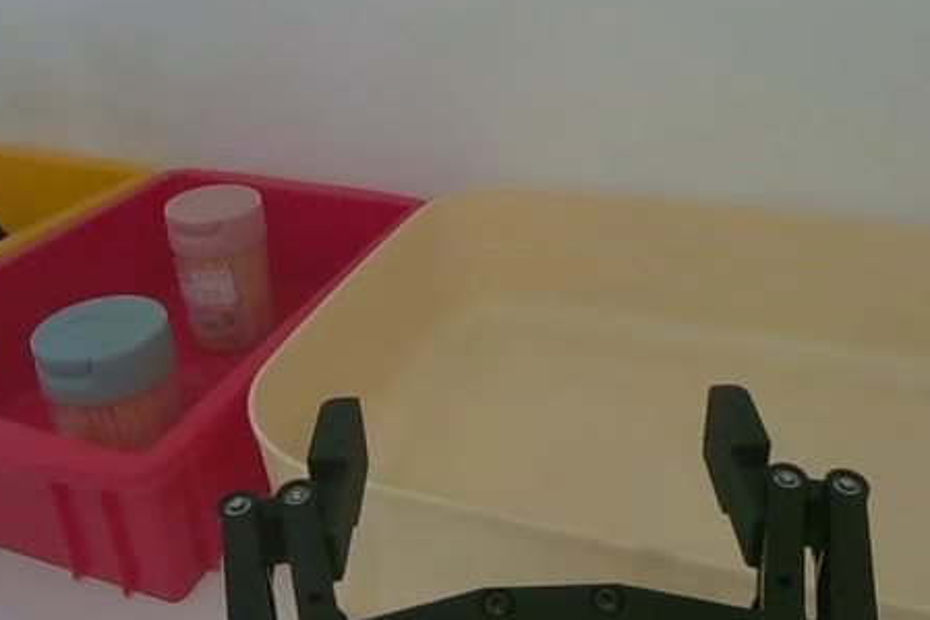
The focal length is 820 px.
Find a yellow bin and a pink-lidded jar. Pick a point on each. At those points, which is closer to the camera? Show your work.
Yellow bin: pixel (32, 189), depth ≈ 54.3 cm
Pink-lidded jar: pixel (216, 220), depth ≈ 41.3 cm
Compare the depths: 41.3 < 54.3
Answer: pink-lidded jar
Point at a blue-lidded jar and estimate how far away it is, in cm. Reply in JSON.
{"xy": [106, 353], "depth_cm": 30.2}
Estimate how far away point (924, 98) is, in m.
0.396
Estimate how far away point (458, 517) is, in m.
0.221
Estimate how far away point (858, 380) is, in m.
0.426
